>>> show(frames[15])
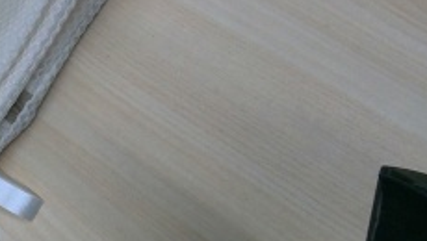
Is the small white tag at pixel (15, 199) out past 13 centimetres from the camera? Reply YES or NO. YES
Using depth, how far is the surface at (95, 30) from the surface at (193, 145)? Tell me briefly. Estimated: 7 centimetres.
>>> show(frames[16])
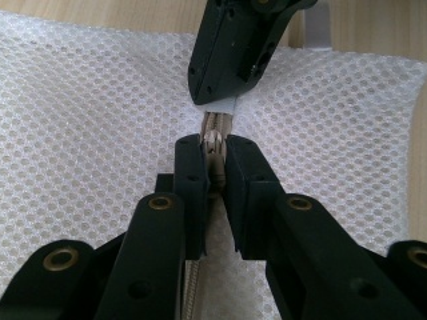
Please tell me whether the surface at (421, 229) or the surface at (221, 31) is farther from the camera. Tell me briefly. The surface at (421, 229) is deeper.
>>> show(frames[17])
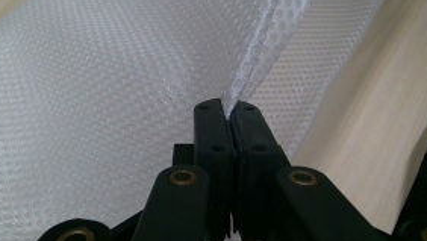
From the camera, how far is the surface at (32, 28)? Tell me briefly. Maybe 20 centimetres.
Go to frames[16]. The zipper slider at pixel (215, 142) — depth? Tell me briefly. Looks like 11 centimetres.
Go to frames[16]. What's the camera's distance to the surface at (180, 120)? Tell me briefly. It's roughly 12 centimetres from the lens.
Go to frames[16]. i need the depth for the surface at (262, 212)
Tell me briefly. Roughly 7 centimetres from the viewpoint.
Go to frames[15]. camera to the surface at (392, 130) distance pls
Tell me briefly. About 17 centimetres from the camera.
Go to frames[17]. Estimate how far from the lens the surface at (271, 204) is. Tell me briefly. It's about 8 centimetres away.
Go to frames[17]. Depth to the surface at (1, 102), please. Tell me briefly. The surface at (1, 102) sits about 18 centimetres away.
